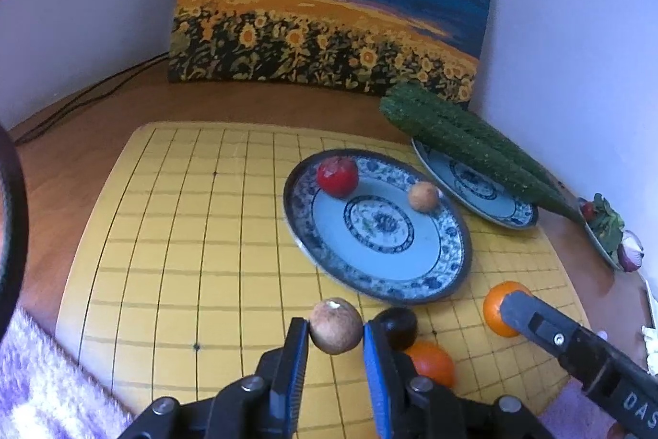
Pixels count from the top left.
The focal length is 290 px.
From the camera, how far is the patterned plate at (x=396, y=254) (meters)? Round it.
Roughly 0.20 meters from the viewpoint.
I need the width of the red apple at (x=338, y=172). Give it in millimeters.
My estimate is 30 millimeters.
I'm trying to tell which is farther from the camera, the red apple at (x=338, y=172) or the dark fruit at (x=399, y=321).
The red apple, by depth.
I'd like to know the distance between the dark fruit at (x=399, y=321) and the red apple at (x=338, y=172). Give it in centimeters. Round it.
roughly 11 centimeters
